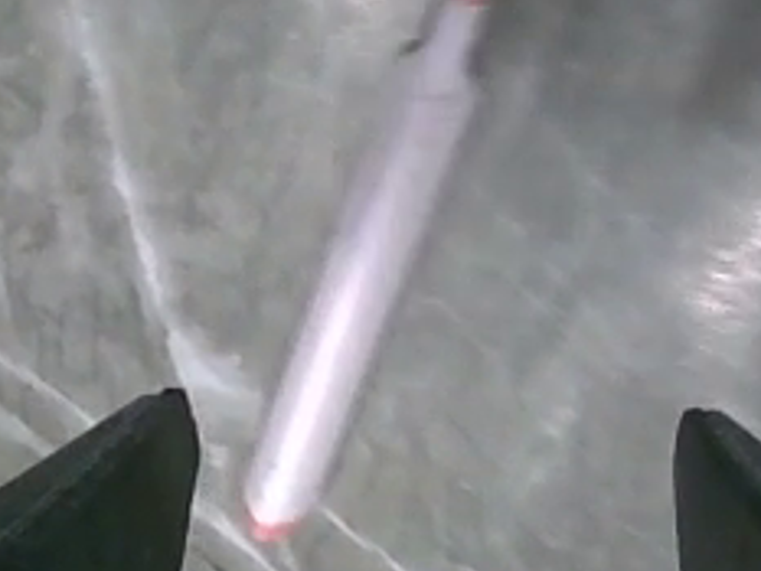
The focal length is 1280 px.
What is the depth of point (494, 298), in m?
0.201
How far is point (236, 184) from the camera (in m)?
0.200
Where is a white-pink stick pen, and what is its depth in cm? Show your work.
Location: (400, 190)
Edge pixels: (336, 229), (412, 258)
Apparent size = sqrt((412 - 336)^2 + (258 - 229)^2) = 81 px
Physical size ≈ 1.3 cm
Depth = focal length * physical size / apparent size = 1280 * 1.3 / 81 = 20.5 cm
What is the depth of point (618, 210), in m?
0.189
